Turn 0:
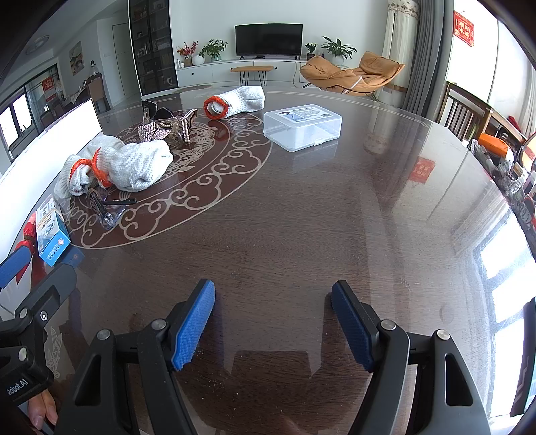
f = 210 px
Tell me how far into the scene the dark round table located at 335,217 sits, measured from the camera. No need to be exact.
approximately 6 in
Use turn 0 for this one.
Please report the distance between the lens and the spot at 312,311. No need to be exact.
approximately 4 in
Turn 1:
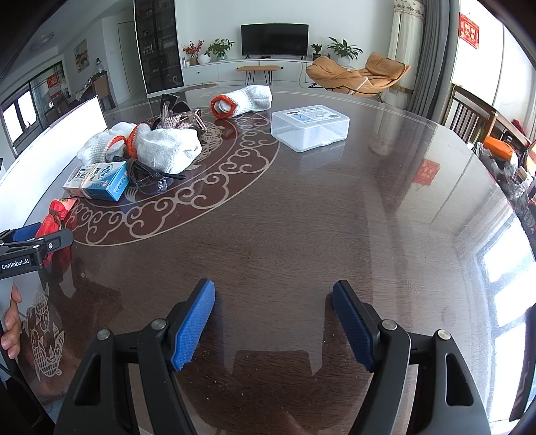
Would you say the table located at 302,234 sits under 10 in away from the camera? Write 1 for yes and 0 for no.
1
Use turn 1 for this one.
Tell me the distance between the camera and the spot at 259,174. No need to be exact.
approximately 7 in
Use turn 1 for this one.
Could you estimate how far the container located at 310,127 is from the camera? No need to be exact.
approximately 8 in
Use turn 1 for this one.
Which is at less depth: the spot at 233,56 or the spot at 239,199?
the spot at 239,199
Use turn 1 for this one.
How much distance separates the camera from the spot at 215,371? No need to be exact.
approximately 4 in
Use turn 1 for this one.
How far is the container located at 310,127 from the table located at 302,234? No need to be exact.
approximately 5 in
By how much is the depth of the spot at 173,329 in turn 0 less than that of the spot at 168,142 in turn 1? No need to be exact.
4 in
